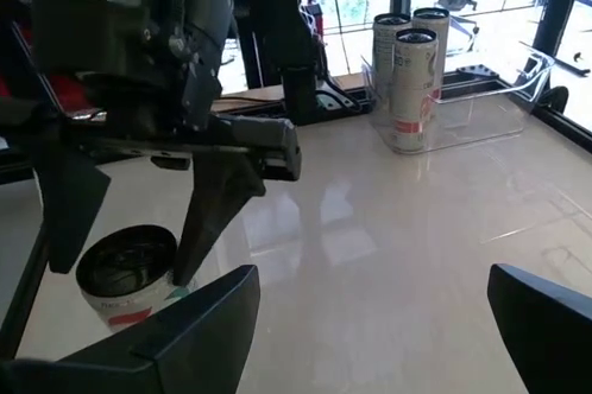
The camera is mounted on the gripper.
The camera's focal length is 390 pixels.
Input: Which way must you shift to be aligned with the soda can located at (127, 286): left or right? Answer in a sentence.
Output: The lateral correction needed for the soda can located at (127, 286) is to the left.
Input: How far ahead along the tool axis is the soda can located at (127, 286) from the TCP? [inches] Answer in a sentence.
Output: Along the gripper's pointing direction, the soda can located at (127, 286) lies ahead of the fingertips by 3.3 inches.
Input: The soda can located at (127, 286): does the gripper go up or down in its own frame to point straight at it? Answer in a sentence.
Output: In the end effector's frame, the vertical direction toward the soda can located at (127, 286) is down.
